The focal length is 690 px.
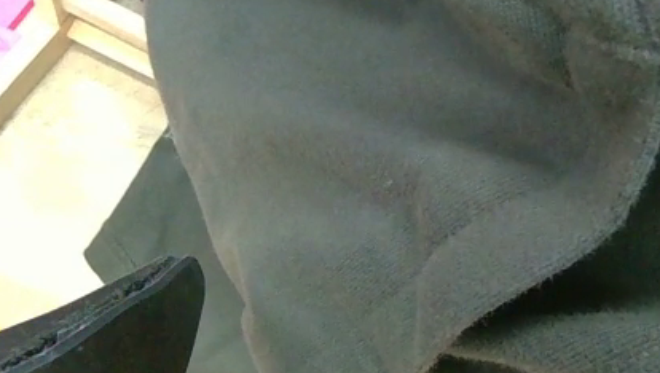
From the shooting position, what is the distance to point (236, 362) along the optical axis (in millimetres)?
350

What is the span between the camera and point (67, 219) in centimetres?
39.1

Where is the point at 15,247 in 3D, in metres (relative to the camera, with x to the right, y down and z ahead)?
(-0.159, 0.031, 0.382)

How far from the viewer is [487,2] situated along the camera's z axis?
8.0 centimetres

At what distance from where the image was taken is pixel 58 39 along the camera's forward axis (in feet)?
1.331

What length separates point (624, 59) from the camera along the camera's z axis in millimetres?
66

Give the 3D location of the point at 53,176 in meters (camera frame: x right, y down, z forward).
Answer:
(-0.147, -0.006, 0.397)

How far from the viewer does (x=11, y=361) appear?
0.094 meters

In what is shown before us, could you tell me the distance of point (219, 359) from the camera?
353mm

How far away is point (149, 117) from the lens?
16.38 inches

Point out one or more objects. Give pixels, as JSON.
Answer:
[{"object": "green shorts", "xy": [471, 85]}]

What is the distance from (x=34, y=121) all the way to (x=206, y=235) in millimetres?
117

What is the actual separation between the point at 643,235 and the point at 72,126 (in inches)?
14.89
